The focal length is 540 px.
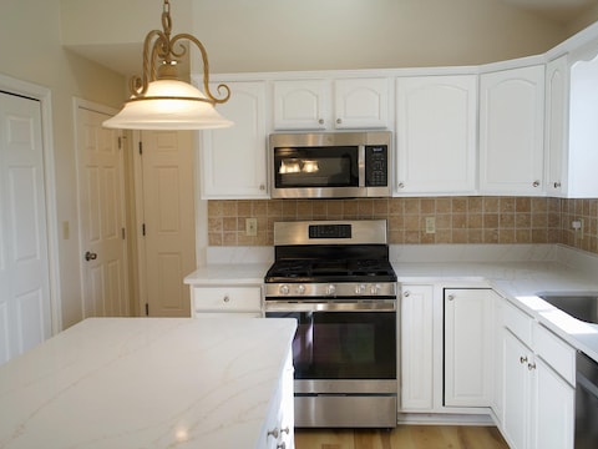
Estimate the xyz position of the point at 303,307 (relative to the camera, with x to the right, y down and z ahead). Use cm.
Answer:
(2, 45, 296)

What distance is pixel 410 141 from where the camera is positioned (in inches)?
124

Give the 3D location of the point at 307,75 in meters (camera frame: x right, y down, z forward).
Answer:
(0.05, -0.86, 3.13)

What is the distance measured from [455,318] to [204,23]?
2.37m

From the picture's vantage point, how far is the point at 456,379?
3.03m

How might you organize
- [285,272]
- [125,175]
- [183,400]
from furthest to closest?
[125,175] → [285,272] → [183,400]

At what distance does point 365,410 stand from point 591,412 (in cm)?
144

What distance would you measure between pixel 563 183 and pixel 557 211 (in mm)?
906

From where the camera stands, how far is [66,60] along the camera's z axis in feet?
11.4

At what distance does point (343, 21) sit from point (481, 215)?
1504mm

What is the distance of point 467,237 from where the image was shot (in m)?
3.47

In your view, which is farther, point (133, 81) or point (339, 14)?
point (339, 14)

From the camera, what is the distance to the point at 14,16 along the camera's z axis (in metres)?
2.93

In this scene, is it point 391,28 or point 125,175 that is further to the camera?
point 125,175

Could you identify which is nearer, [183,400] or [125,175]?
[183,400]

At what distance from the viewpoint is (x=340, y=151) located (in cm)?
311

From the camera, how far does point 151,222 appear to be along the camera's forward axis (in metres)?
4.54

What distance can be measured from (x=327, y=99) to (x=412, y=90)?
1.62ft

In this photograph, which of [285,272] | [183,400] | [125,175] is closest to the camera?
[183,400]

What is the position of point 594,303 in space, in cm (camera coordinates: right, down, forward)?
(136, 37, 251)

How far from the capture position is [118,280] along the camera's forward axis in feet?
14.1

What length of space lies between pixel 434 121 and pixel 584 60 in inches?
34.7

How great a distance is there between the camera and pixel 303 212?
3484 mm
